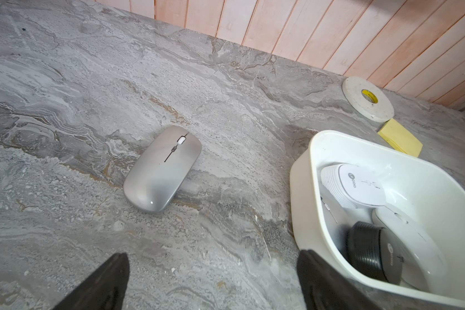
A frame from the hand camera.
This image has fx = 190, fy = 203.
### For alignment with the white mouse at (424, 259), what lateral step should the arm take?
Probably 254 mm to the right.

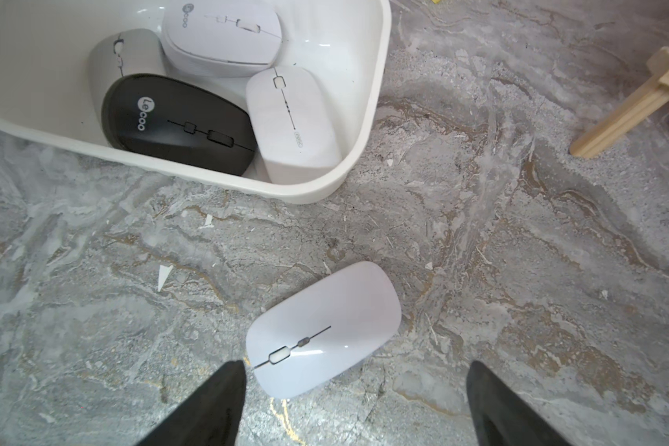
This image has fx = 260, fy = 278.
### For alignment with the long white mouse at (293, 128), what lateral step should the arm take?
Probably 48 mm to the left.

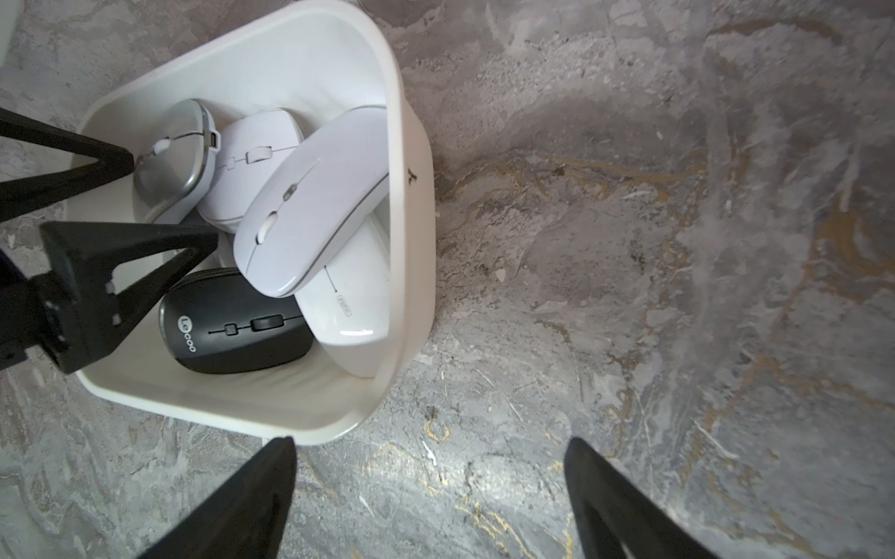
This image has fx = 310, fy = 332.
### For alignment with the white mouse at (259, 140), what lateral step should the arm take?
Probably 101 mm to the left.

